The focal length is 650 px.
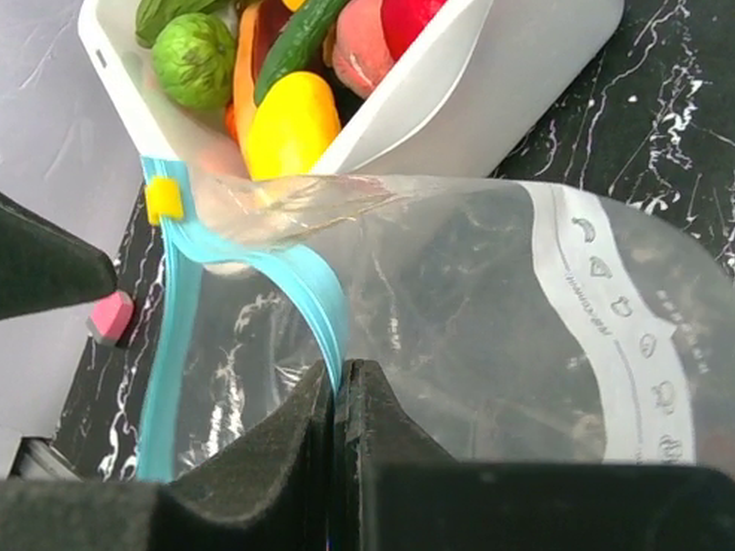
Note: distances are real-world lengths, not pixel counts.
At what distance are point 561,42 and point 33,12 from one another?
0.550 meters

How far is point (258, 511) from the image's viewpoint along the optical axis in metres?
0.060

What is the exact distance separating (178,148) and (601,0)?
29.3 cm

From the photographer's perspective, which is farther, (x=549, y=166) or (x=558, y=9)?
(x=549, y=166)

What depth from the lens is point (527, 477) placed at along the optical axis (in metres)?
0.033

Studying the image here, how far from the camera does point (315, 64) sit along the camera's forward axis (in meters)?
0.461

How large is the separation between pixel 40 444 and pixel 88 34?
45.2 cm

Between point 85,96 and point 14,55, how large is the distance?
7.9 centimetres

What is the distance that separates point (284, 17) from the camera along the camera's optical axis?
0.518 metres

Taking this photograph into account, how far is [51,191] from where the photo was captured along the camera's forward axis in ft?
2.336

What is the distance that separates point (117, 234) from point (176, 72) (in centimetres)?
30.6

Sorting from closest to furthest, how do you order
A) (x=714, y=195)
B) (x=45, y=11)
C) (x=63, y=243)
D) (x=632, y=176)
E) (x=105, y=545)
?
(x=105, y=545), (x=63, y=243), (x=714, y=195), (x=632, y=176), (x=45, y=11)

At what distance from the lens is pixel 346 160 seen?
34.3 centimetres

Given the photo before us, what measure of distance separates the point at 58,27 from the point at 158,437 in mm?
621

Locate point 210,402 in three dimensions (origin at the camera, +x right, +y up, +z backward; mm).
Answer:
(-54, -44, -221)

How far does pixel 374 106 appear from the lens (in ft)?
1.107

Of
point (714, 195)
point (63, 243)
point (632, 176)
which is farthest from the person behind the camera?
point (632, 176)

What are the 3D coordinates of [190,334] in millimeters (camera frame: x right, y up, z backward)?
(-59, -20, -215)

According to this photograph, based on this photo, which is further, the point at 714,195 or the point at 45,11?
the point at 45,11

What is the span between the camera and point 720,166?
363mm

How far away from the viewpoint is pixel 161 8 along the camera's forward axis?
552mm

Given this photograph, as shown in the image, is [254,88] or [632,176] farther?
[254,88]

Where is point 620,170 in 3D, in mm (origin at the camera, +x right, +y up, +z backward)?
(157, 65, -398)
